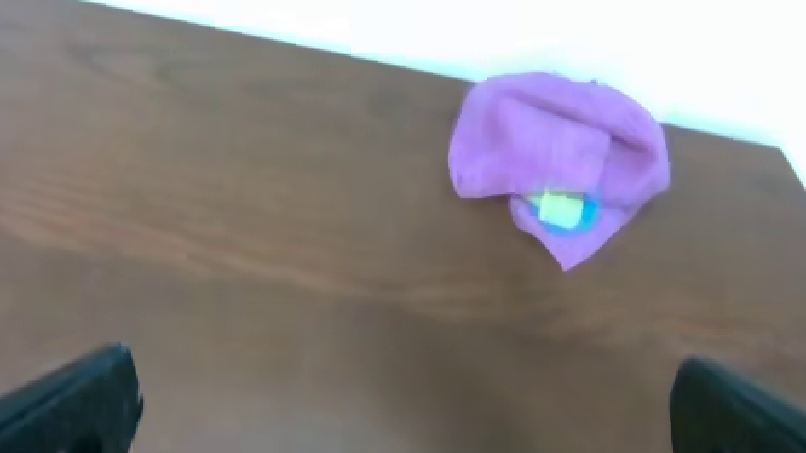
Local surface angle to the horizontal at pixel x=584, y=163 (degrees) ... 21
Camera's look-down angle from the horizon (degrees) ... 49
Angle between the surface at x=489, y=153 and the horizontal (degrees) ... 53
